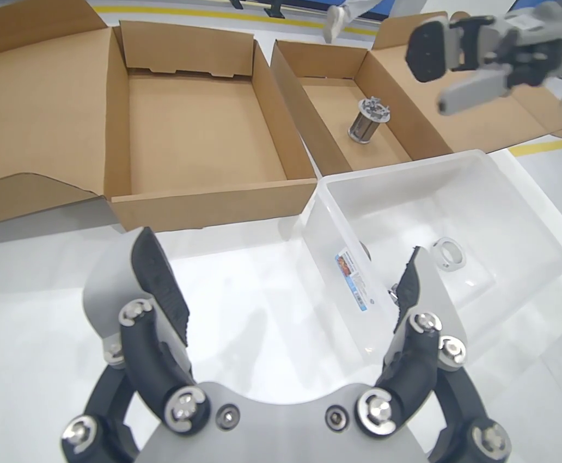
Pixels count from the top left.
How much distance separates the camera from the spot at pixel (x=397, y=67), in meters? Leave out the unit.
0.485
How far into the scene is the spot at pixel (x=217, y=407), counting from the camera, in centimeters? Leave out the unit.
6.1
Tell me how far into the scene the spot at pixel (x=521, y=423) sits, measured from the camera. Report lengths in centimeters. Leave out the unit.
29.3
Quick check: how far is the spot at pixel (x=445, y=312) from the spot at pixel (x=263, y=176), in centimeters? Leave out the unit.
30.3
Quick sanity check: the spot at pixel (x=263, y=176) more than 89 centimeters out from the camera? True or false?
False.
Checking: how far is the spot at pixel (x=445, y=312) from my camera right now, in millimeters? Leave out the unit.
90
